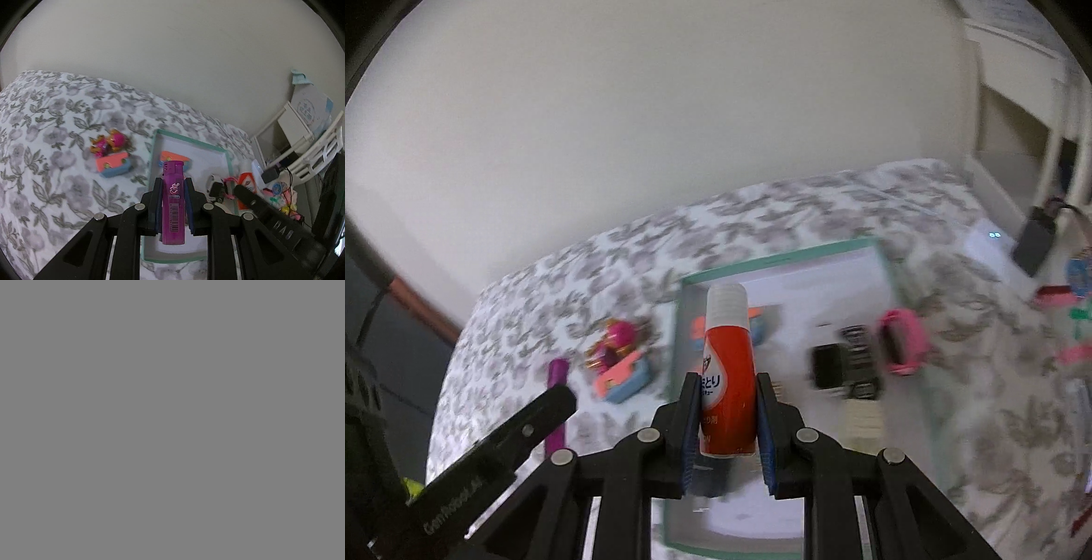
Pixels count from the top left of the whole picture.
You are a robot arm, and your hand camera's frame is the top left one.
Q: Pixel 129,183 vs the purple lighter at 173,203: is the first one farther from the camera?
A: yes
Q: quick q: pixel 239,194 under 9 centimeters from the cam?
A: no
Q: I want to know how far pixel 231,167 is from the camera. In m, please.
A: 0.37 meters
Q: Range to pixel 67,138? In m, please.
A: 0.24 meters
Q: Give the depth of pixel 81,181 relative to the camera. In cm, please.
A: 21 centimeters
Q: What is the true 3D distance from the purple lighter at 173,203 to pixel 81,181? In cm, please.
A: 21 centimeters
